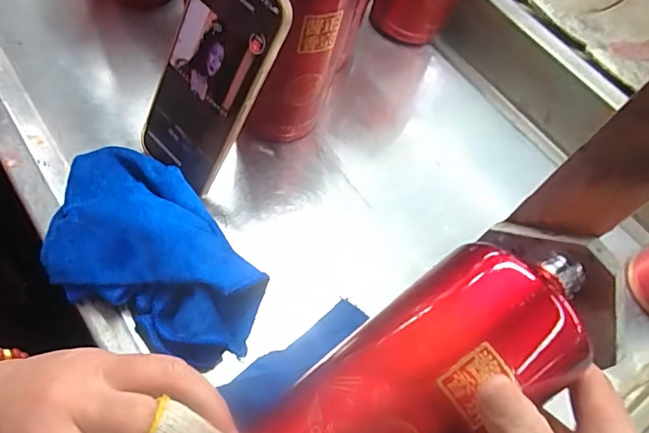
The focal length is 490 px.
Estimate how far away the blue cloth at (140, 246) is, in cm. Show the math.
Endpoints: (53, 216), (261, 300)
True span: about 15.6 cm
Span in the image = sqrt((261 - 53)^2 + (300 - 216)^2) = 224 px
Depth = focal length * true span / span in the image = 490 * 15.6 / 224 = 34.1 cm
